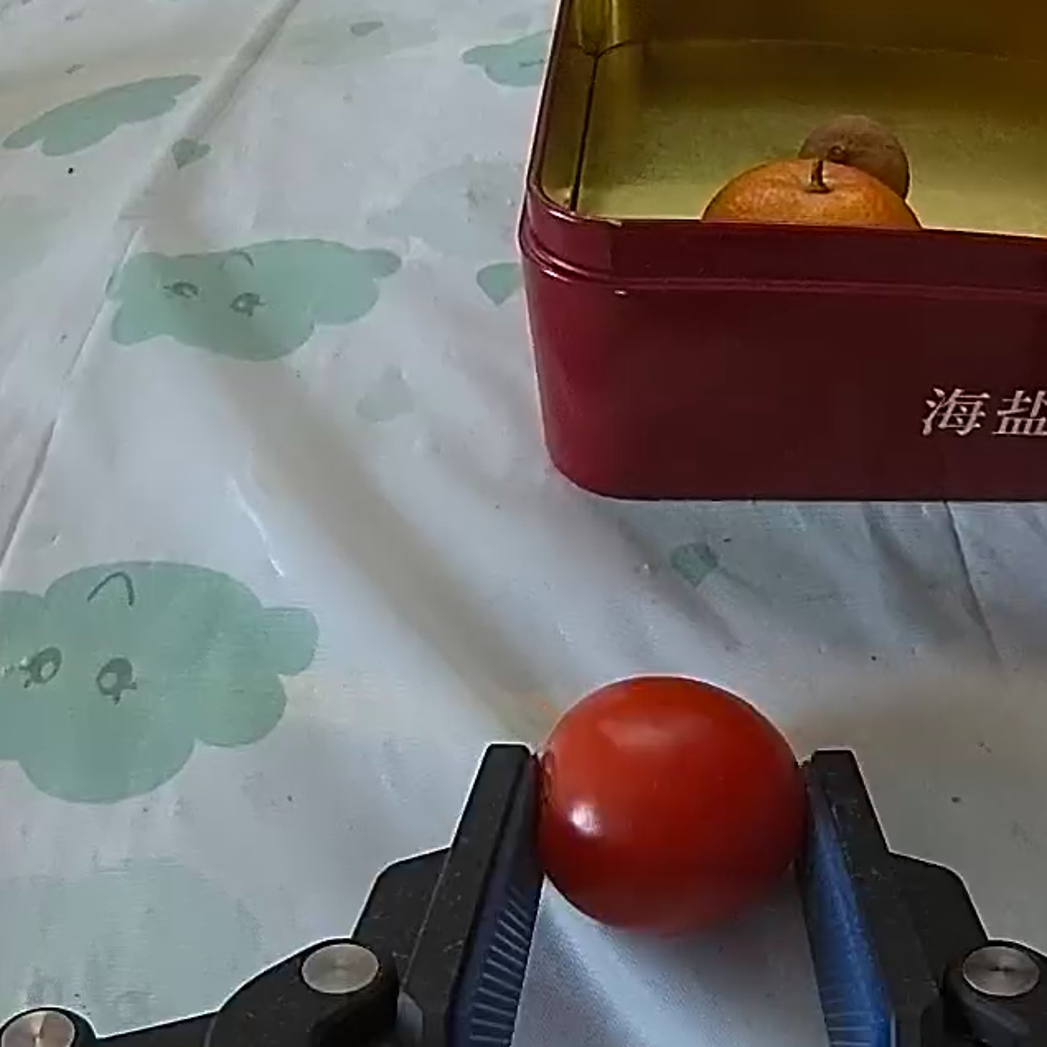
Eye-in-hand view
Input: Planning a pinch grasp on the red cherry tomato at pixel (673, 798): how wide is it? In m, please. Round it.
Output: It's about 0.03 meters across.
